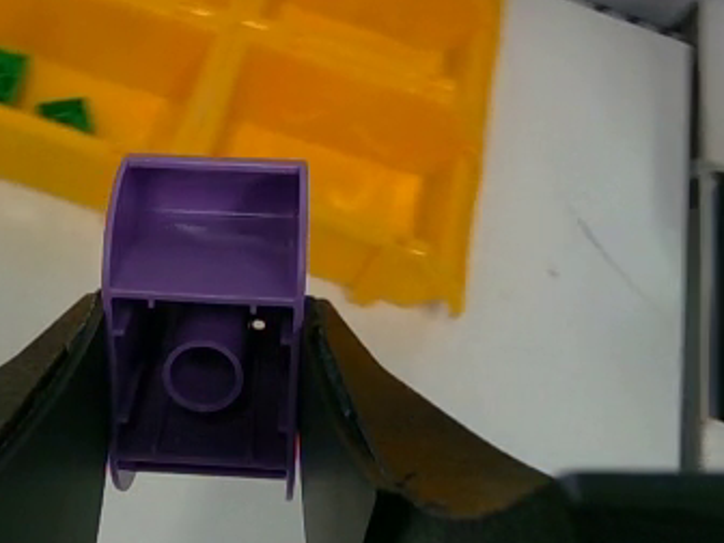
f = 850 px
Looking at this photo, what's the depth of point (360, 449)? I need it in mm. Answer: 84 millimetres.
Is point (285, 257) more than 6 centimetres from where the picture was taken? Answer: yes
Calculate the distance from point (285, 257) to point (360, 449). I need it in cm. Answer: It's about 6.0 centimetres.
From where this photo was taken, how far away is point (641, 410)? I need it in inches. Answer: Somewhere near 21.5 inches.
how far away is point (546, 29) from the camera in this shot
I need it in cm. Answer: That's 69.4 centimetres.
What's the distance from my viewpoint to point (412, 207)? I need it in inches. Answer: I'd say 22.3 inches.
